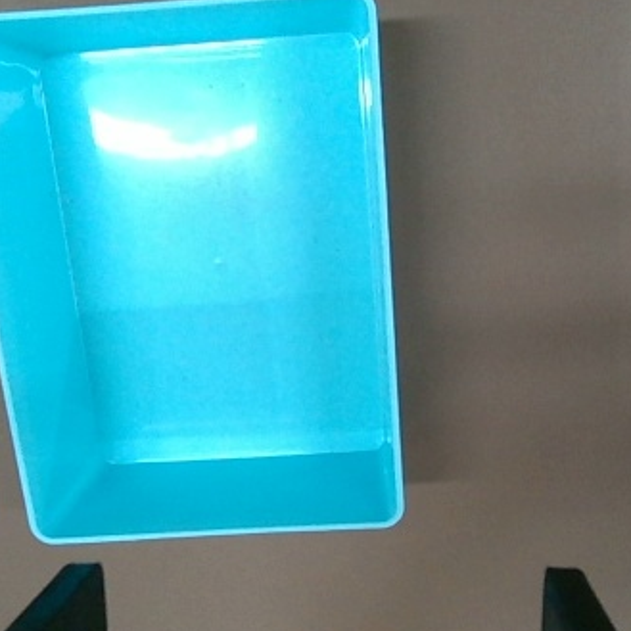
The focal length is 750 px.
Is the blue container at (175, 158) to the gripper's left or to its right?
left
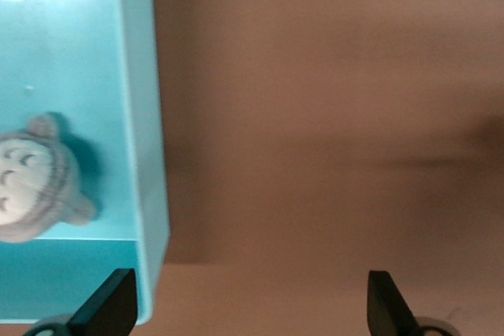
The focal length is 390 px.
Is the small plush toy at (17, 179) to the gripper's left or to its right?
left
